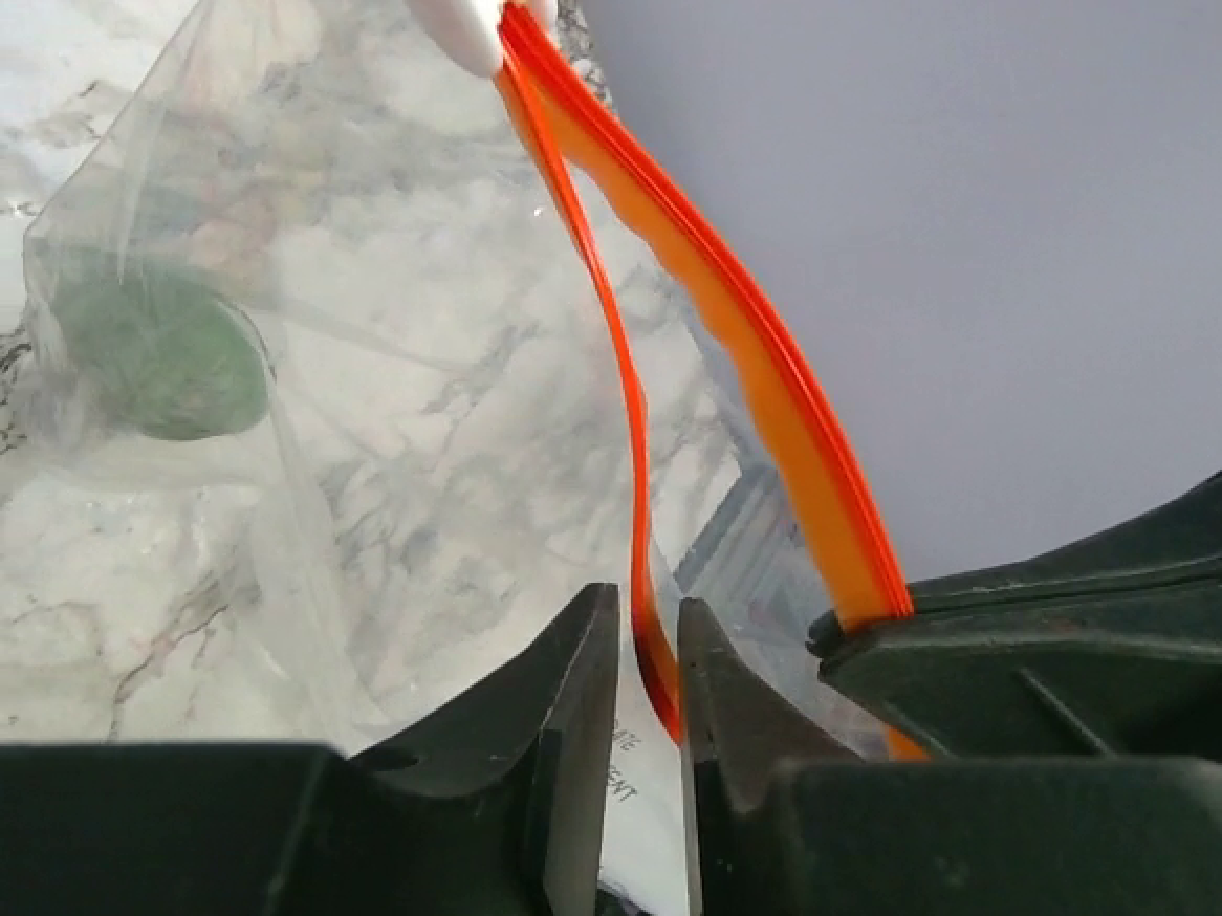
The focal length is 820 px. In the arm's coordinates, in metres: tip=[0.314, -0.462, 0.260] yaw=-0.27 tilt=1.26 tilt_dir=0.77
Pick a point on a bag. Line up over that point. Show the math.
Bag: pixel (342, 424)
Spot straight below the gripper: (71, 602)
Error right in the picture: about 0.100 m
Error up in the picture: about 0.077 m
Picture right, in the arm's axes = (cos(yaw), sin(yaw)) = (cos(-0.27), sin(-0.27)) = (0.964, -0.267)
Picture up, in the arm's axes = (-sin(yaw), cos(yaw)) = (0.267, 0.964)
Move = error right * picture right + error up * picture up = 0.100 * (0.964, -0.267) + 0.077 * (0.267, 0.964) = (0.117, 0.048) m
New position = tip + move = (0.314, -0.462) + (0.117, 0.048) = (0.431, -0.414) m
Length of the move = sqrt(0.117^2 + 0.048^2) = 0.126 m
Lined up before the move (within 0.02 m)? 0.126 >= 0.02, so no
